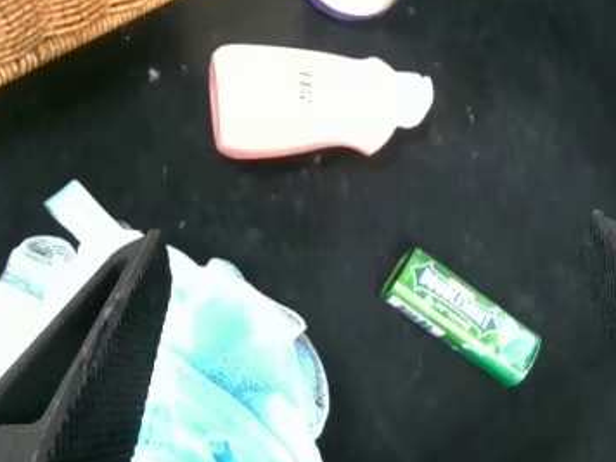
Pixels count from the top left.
1. Estimate the camera's range to the green gum pack at (462, 315). In cm, please. Roughly is fine.
The depth is 27 centimeters.
2. Guess how far the spot at pixel (516, 362) is from the lens. In cm, please. Roughly is fine.
Around 27 centimeters.
3. Which one's further back, the spot at pixel (78, 393) or the spot at pixel (121, 116)?
The spot at pixel (121, 116).
4. From where the camera sits, does the spot at pixel (492, 61) lie nearer than the spot at pixel (239, 263)?
No
